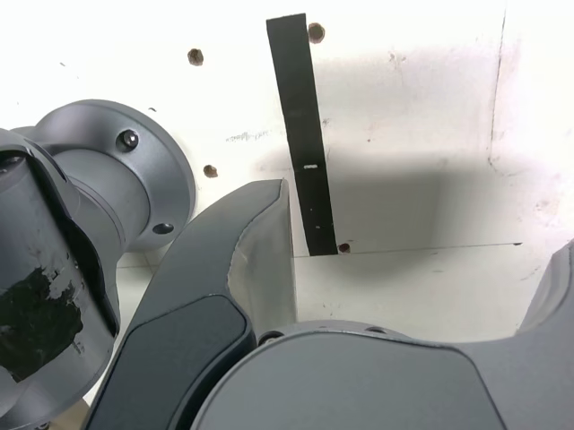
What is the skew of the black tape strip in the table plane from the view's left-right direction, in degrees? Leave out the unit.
80

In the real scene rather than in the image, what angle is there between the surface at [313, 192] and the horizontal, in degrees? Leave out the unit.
0

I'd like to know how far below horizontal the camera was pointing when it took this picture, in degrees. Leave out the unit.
57

